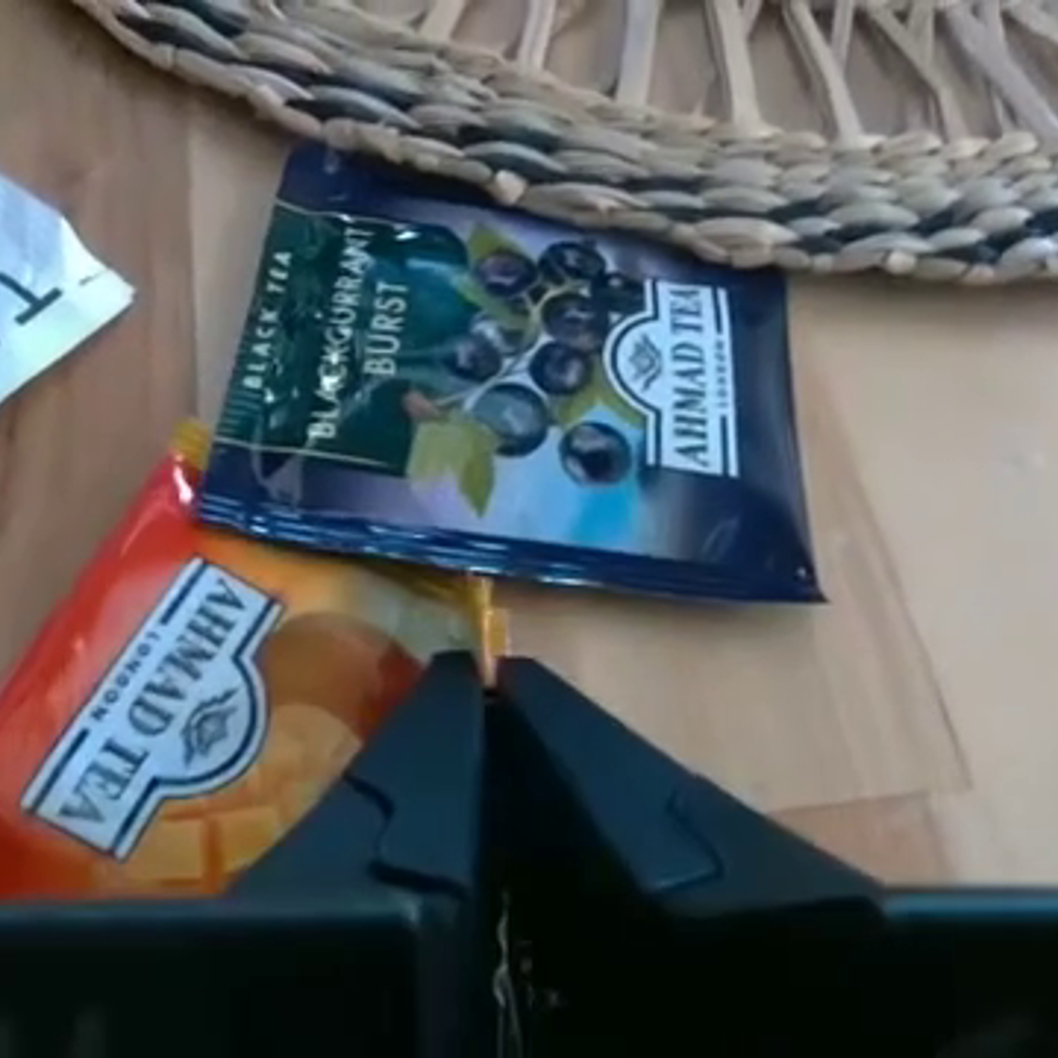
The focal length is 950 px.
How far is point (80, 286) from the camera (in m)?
0.135
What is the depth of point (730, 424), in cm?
12.9
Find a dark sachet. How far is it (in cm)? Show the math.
Pixel: (512, 409)
Edge pixels: (246, 330), (801, 473)
Apparent size = √((801 − 246)² + (473 − 330)²) = 573 px
True size ≈ 7.6 cm
Depth = focal length × true size / apparent size = 950 × 7.6 / 573 = 12.6 cm
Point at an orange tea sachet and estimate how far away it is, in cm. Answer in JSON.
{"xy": [230, 650], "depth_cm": 10.6}
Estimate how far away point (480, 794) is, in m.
0.077
